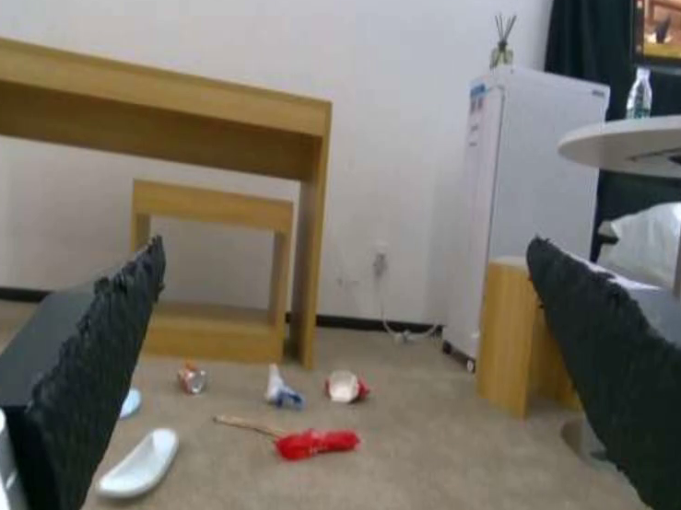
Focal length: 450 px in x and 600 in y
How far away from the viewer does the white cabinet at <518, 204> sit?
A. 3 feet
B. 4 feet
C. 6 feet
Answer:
C
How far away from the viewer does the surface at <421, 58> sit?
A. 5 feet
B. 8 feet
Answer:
B
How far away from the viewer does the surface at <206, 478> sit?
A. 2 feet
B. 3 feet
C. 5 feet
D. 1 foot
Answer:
B
